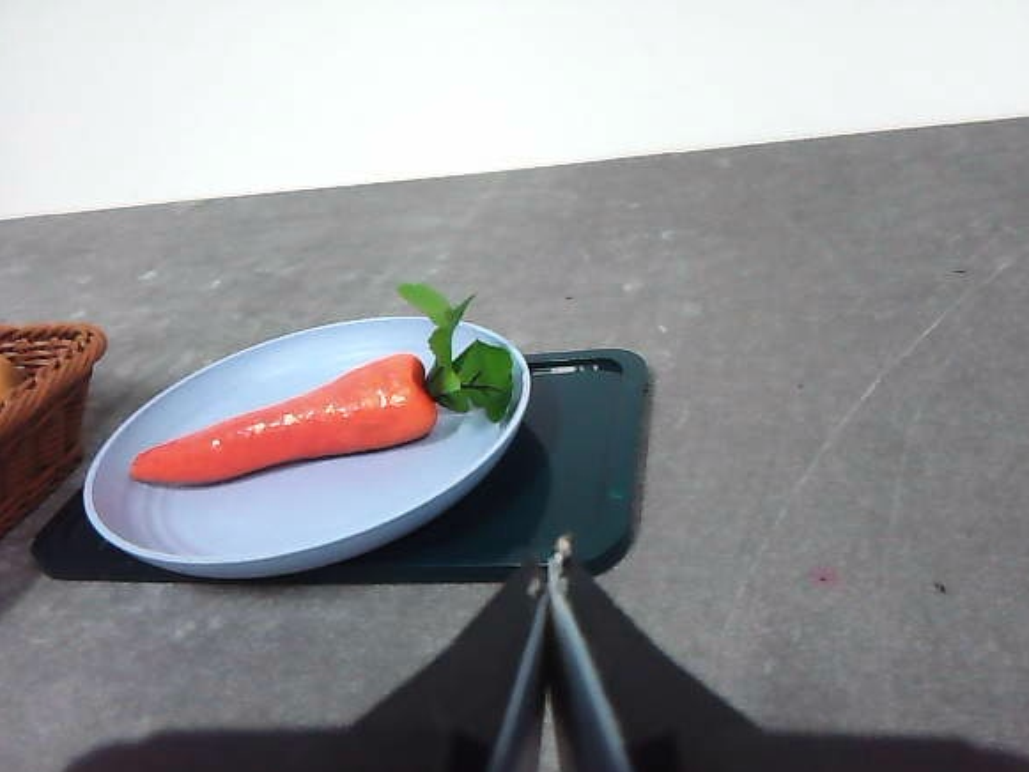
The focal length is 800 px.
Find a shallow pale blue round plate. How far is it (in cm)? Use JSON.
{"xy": [293, 517], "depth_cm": 34.7}
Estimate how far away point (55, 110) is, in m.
0.827
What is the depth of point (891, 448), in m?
0.339
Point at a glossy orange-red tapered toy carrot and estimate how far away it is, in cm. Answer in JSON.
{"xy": [379, 406], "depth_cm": 36.2}
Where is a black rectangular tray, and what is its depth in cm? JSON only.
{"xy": [567, 473], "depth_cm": 35.3}
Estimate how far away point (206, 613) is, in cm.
31.8
